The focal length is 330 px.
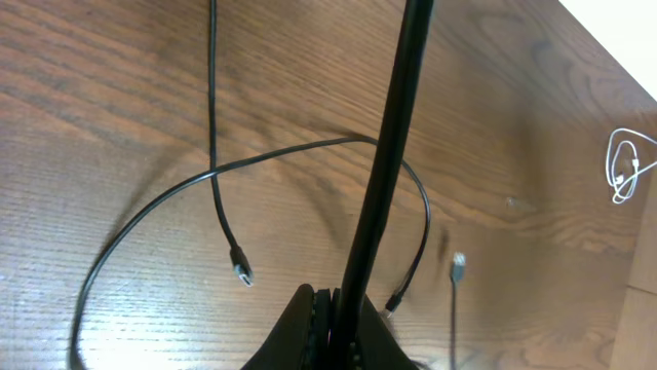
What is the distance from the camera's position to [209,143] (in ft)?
0.856

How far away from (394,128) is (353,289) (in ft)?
0.122

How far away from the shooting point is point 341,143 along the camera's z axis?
323 millimetres

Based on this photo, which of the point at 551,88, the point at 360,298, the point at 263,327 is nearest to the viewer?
the point at 360,298

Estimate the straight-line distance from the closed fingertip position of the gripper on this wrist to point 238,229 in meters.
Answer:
0.200

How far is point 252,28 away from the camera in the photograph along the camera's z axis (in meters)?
0.268

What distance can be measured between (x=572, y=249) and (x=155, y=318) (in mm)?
666

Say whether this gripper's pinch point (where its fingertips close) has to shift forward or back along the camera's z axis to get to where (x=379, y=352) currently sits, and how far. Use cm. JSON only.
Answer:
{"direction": "back", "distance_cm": 3.7}

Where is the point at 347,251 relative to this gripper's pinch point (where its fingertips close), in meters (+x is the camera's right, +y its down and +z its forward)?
(0.018, 0.033, 0.245)

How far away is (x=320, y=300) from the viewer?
0.083 m

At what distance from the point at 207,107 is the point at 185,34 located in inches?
2.12

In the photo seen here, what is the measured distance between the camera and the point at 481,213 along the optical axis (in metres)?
0.449

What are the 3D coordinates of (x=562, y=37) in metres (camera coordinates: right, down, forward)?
(0.354, -0.227, 0.506)

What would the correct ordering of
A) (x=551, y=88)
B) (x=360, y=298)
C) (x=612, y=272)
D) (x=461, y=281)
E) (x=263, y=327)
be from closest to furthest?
(x=360, y=298)
(x=263, y=327)
(x=461, y=281)
(x=551, y=88)
(x=612, y=272)

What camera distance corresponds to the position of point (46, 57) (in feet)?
0.675

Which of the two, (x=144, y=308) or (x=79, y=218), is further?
(x=144, y=308)

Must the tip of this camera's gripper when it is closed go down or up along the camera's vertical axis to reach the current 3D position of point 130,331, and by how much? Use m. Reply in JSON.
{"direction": "down", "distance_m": 0.075}

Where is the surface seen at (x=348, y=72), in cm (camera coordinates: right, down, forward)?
(1.7, -10.8, 31.9)

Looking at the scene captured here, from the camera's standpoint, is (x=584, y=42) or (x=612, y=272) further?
(x=612, y=272)

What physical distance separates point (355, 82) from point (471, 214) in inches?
9.47

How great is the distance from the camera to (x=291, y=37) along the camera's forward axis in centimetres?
28.6

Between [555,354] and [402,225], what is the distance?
0.488 m

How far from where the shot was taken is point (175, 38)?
240mm

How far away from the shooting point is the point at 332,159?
1.048 ft

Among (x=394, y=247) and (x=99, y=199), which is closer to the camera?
(x=99, y=199)

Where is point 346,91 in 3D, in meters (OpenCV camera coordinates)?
(0.015, -0.090, 0.320)

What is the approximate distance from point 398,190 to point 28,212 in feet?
1.016
